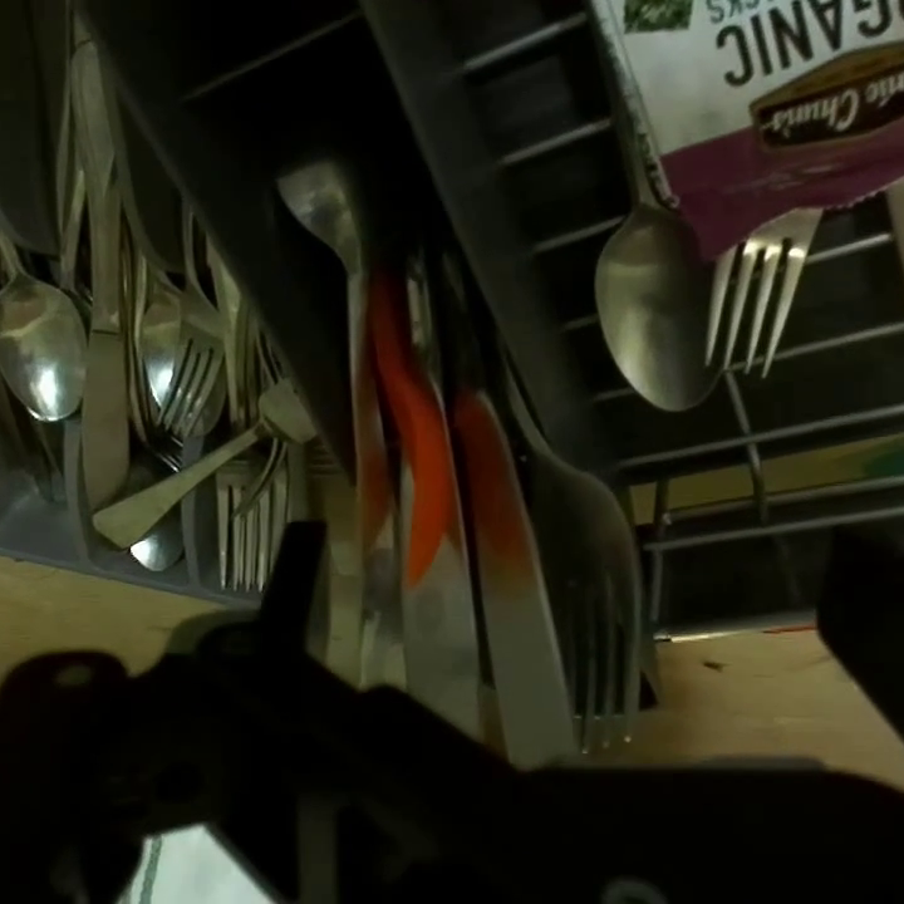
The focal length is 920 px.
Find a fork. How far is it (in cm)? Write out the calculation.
Pixel: (769, 259)
Edges: (716, 270), (792, 296)
Span in pixels = √((792 − 716)² + (296 − 270)²) = 80 px
Real span ≈ 2.5 cm
Depth = focal length × real span ÷ span in pixels = 920 × 2.5 ÷ 80 = 28.8 cm
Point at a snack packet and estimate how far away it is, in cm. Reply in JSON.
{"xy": [801, 98], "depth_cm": 21.8}
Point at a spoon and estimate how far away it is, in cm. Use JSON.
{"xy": [651, 290], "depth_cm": 28.5}
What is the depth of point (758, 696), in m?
0.461
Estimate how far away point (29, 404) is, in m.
0.423
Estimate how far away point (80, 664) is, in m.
0.107
